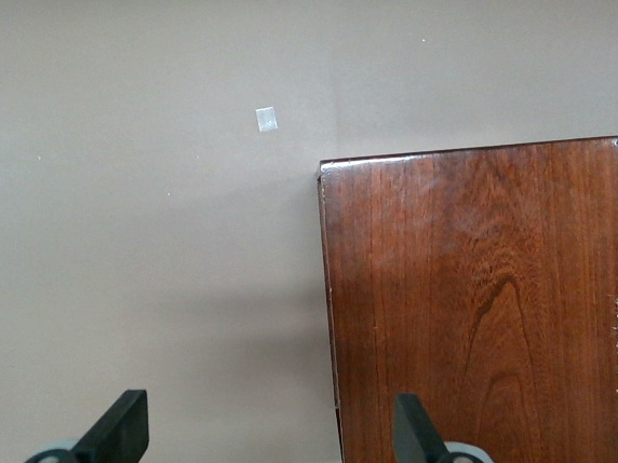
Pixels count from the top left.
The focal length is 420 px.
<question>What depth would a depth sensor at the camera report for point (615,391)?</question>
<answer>38.2 cm</answer>
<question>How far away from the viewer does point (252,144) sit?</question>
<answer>56.2 cm</answer>
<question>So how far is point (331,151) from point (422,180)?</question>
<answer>22.5 cm</answer>
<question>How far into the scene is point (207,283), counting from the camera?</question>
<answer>57.9 cm</answer>
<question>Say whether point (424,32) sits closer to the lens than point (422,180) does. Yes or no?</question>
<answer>No</answer>
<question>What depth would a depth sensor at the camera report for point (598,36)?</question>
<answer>55.8 cm</answer>
